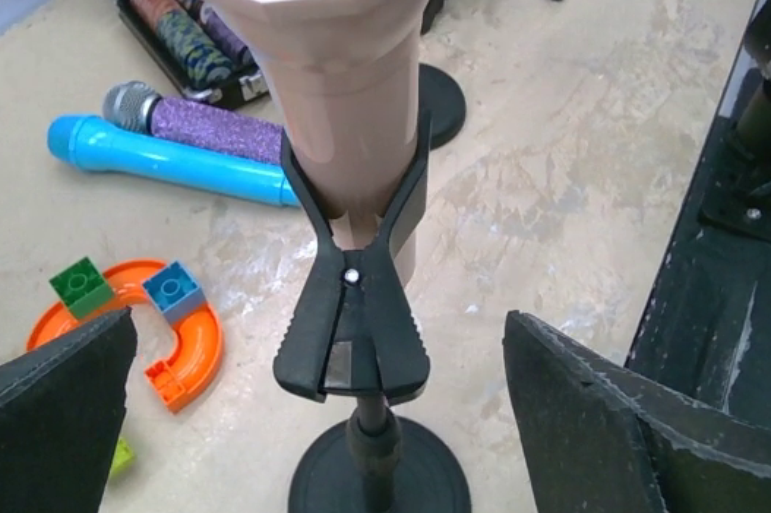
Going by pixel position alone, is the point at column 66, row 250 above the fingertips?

yes

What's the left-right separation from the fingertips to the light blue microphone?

left 21.2 cm

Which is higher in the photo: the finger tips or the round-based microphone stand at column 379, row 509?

the finger tips

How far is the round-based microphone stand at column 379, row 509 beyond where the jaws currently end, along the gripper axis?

roughly 3.7 cm

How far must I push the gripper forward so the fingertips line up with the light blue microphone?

roughly 32.1 cm

